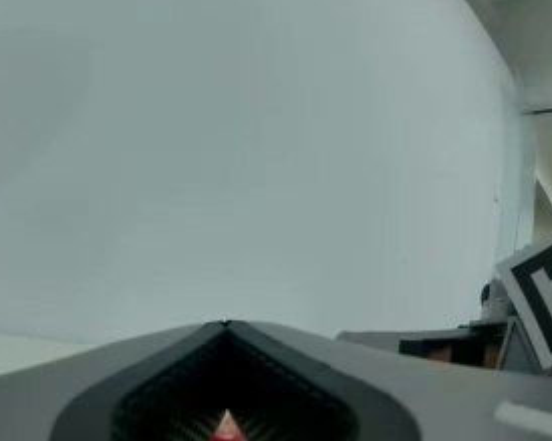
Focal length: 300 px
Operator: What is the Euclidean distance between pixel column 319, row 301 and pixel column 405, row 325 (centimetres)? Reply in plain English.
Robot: The straight-line distance between pixel column 319, row 301 and pixel column 405, row 325 is 50cm.
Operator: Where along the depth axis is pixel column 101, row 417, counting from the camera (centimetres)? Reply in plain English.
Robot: The z-distance from the camera to pixel column 101, row 417 is 5cm.
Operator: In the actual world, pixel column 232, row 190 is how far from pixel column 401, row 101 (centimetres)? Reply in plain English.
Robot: Pixel column 232, row 190 and pixel column 401, row 101 sit about 72cm from each other.
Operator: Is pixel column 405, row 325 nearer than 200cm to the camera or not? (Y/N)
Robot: Y.
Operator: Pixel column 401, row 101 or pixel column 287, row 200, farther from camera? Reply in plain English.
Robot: Depth comparison of pixel column 401, row 101 and pixel column 287, row 200: the farther is pixel column 401, row 101.
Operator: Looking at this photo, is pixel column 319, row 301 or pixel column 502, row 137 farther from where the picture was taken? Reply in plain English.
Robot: When pixel column 319, row 301 and pixel column 502, row 137 are compared by camera distance, the farther is pixel column 502, row 137.
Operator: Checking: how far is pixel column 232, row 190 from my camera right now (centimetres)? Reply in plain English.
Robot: The scene depth at pixel column 232, row 190 is 62cm.
